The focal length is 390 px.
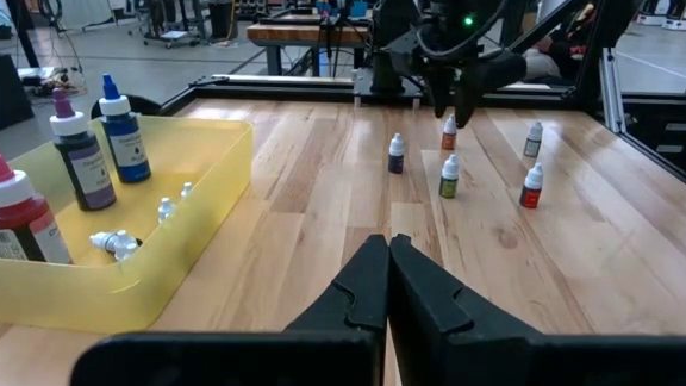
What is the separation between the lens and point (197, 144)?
1.517 feet

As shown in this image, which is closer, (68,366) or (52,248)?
(68,366)

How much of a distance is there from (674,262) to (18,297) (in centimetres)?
51.5

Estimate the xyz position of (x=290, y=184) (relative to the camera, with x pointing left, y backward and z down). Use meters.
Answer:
(0.062, -0.461, -0.011)

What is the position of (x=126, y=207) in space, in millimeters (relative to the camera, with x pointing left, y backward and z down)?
(230, -417, 16)

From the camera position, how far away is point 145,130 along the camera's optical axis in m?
0.465

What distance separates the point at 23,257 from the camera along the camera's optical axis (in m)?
0.282

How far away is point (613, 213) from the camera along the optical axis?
1.315 feet

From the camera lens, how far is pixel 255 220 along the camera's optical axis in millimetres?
391

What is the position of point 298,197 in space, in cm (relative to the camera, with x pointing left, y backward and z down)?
(4.9, -43.1, 0.5)

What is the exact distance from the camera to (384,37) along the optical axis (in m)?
0.647

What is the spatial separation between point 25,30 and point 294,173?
14.528ft

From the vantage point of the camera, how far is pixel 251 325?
0.273 m

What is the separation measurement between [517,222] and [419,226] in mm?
102

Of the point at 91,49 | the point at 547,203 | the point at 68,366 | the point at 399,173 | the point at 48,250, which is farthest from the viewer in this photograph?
the point at 91,49

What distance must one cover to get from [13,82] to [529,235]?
11.698 ft

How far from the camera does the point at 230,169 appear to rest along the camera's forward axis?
1.284ft

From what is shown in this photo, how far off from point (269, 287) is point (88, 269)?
121 millimetres

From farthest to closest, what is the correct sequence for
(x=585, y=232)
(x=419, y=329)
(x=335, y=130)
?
1. (x=335, y=130)
2. (x=585, y=232)
3. (x=419, y=329)

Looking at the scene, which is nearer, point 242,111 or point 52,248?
point 52,248

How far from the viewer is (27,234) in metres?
0.277

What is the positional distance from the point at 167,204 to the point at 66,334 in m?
0.115

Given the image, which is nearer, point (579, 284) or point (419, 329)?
point (419, 329)
